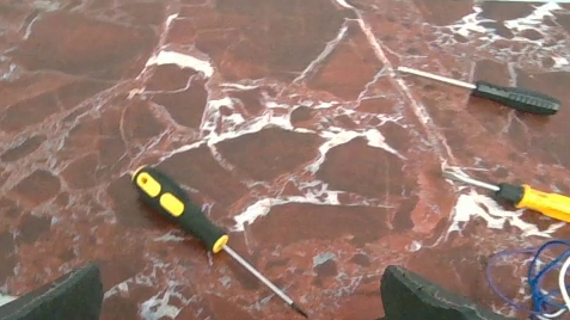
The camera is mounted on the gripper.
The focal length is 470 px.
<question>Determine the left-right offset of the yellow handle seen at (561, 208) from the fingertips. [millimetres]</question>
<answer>About 246 mm right, I think.</answer>
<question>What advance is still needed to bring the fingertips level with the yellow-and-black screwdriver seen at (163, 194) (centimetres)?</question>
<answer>13.8 cm along the approach axis.</answer>
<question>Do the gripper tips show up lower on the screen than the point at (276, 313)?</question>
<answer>No.</answer>
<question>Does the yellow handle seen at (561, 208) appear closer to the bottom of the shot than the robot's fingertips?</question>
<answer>No.</answer>
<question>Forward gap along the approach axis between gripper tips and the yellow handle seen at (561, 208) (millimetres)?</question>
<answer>About 146 mm, forward only.</answer>
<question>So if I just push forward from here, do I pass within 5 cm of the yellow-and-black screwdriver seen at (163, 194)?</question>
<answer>No</answer>
